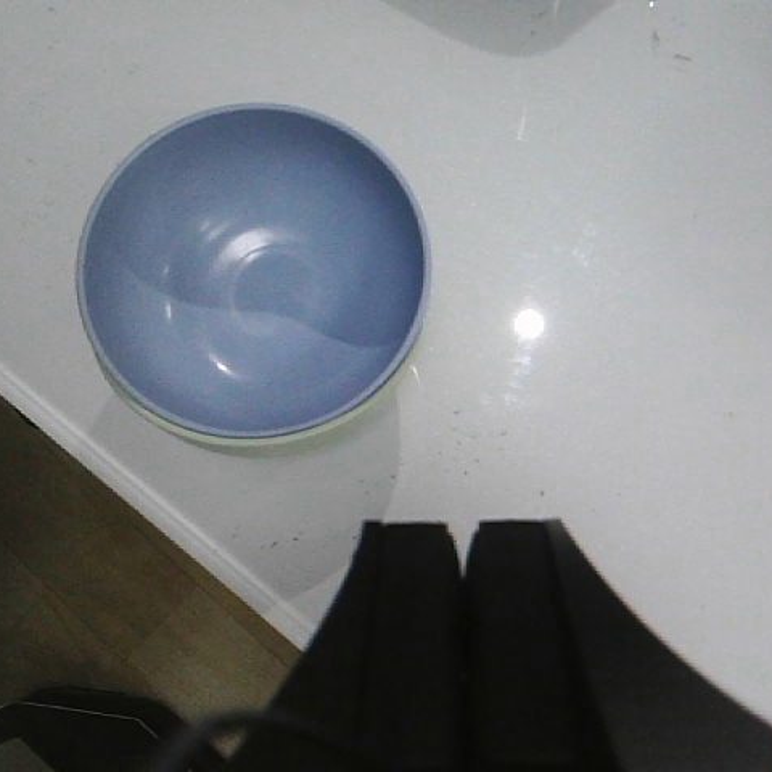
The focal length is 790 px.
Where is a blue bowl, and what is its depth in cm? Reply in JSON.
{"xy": [254, 253], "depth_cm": 36.3}
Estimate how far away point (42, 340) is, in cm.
37.4
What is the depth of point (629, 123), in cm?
46.4
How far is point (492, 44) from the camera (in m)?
0.49
